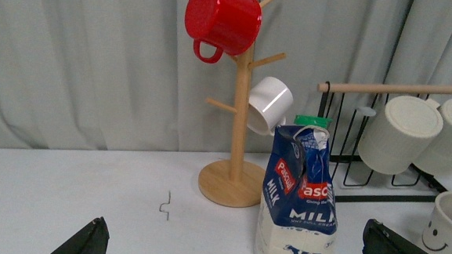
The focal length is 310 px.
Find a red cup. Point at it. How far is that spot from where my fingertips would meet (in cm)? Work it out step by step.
Where the fingertips would meet: at (228, 221), depth ≈ 10.2 cm
Red cup: at (222, 19), depth ≈ 34.9 cm
Forward = object depth - fingertip depth = 34.9 - 10.2 = 24.7 cm
Right of the fingertips ≈ 1.5 cm
Down from the fingertips ≈ -17.4 cm
Distance = √(forward² + right² + down²) = √(24.7² + 1.5² + (-17.4)²) = 30.3 cm
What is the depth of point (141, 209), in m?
0.484
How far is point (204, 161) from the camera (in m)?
0.604
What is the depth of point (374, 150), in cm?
46.2
